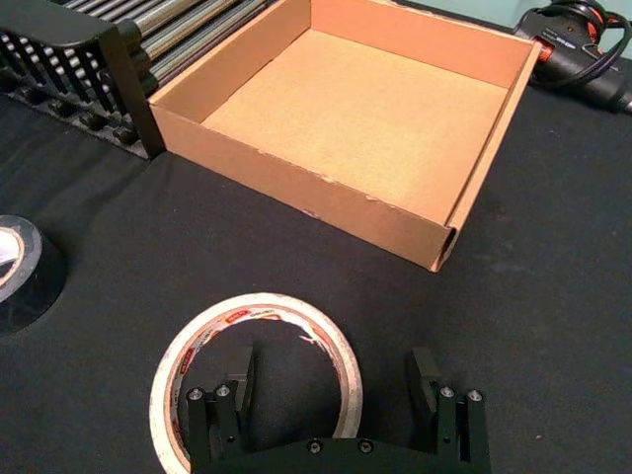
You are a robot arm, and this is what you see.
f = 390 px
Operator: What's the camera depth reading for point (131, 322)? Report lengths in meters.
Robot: 0.197 m
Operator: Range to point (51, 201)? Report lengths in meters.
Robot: 0.243 m
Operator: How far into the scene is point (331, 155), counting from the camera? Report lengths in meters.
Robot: 0.266 m
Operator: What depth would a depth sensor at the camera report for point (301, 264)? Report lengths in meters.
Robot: 0.217 m
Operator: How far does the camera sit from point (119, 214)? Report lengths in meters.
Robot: 0.237 m
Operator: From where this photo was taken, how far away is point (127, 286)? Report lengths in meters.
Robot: 0.209 m
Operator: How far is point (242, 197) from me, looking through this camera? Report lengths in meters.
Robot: 0.245 m
